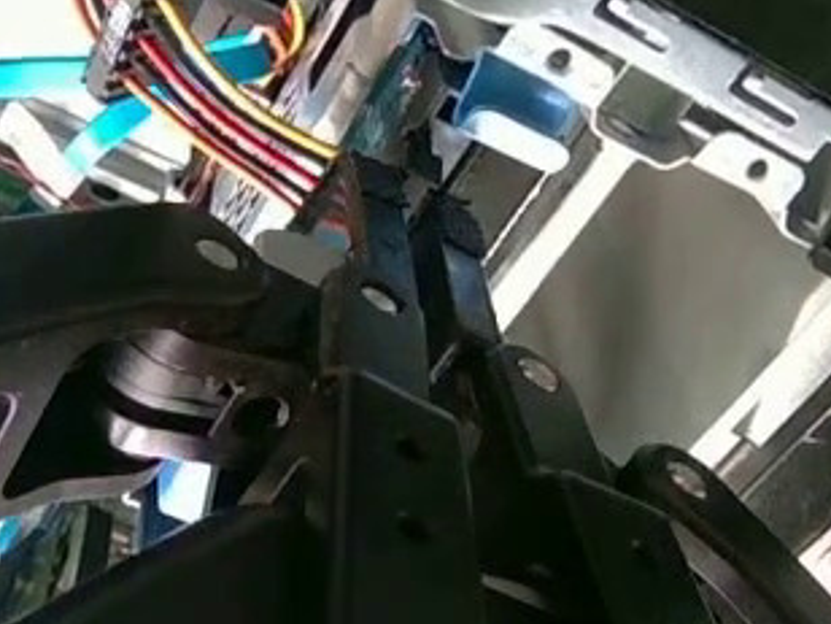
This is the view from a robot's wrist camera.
What gripper opening do I need for the blue bracket at (x=500, y=101)? Don't use digits.
one centimetre
Can you tell how far the blue bracket at (x=500, y=101) is from the camera? Don't use digits.
fifteen centimetres
